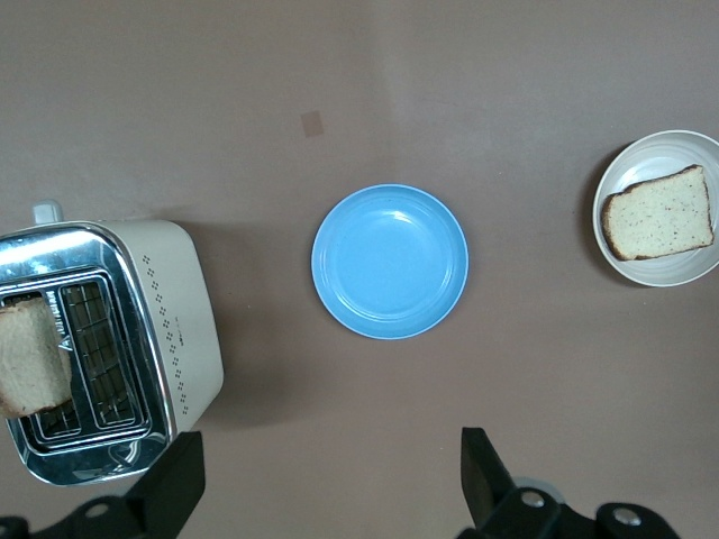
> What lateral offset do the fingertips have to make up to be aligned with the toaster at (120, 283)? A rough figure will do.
Maybe 0.21 meters left.
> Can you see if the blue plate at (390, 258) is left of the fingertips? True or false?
False.
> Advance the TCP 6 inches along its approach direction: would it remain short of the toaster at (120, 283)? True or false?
True.
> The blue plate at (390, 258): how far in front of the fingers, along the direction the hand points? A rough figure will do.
0.41 meters ahead.
